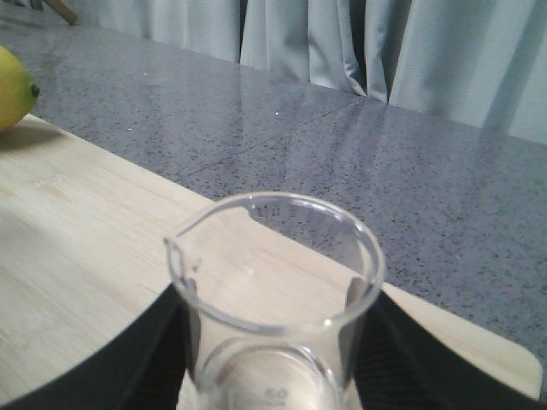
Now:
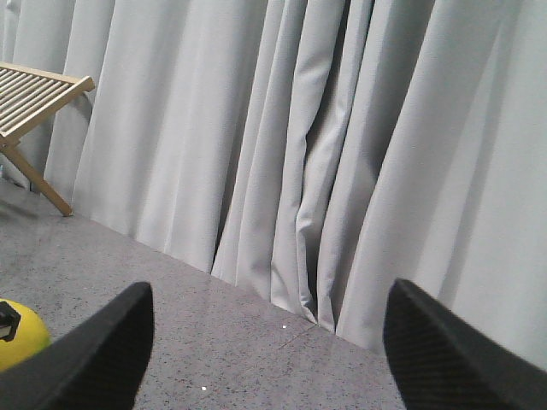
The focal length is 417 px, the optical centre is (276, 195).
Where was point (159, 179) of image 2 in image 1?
out of view
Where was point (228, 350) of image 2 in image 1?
[263, 118]
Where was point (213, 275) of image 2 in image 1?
[242, 64]
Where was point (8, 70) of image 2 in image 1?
out of view
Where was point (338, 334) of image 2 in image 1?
[391, 102]
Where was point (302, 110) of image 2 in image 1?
out of view
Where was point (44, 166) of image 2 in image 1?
out of view
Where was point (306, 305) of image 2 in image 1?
[352, 75]
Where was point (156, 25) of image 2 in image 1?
out of view
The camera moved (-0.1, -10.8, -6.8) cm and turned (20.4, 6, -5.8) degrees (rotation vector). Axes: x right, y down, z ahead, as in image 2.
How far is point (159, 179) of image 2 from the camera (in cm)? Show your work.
In image 1: out of view, so can't triangulate
Depth ≈ 76.8 cm
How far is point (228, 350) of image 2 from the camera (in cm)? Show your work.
In image 1: (263, 118)
Lens distortion: small
With the camera's turn undone = (263, 118) rotated by (-20.4, -6, 5.8) degrees = (219, 265)
Shift in y = 265 − 350 = -85 px
Pixels from centre = 265 − 195 = 70 px
Depth = (focal length × move down − pixels from centre × move ahead) / shift = (417 × (-10.8) − 70 × (-6.8)) / (-85) = (-4503.6 − (-476)) / (-85) = -4027.6 / (-85) = 47.4 cm
